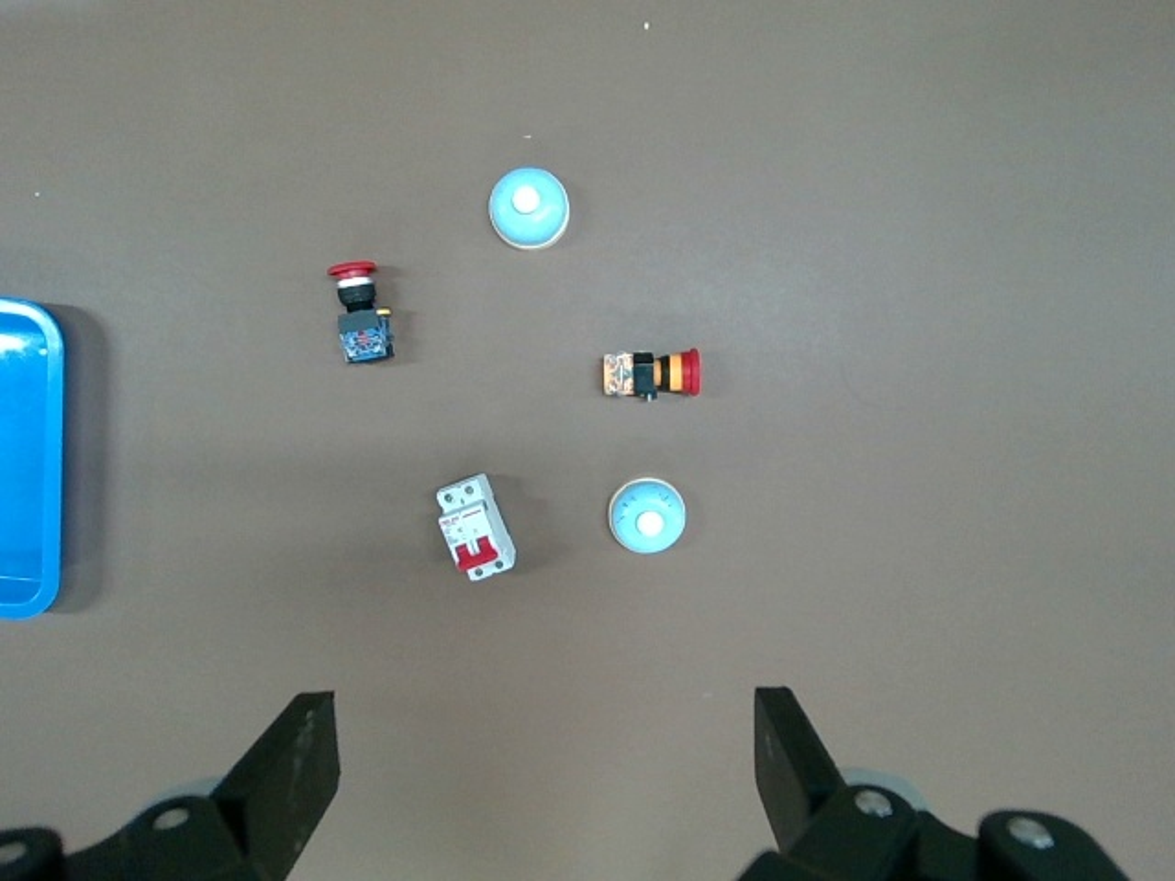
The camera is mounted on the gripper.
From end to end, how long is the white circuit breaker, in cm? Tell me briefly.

Looks like 7.5 centimeters.

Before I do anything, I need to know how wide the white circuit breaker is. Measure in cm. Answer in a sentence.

That'd be about 4.7 centimeters.

